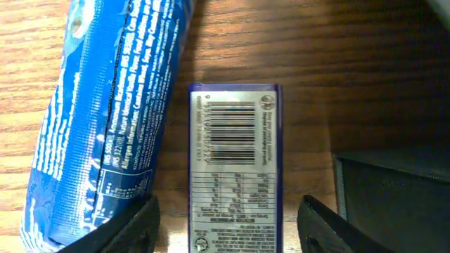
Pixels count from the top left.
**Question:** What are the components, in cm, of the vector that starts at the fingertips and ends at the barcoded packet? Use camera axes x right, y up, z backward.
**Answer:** (0.4, 2.8, 0.4)

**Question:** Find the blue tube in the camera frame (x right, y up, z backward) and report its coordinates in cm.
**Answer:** (-4.0, 0.0, -7.6)

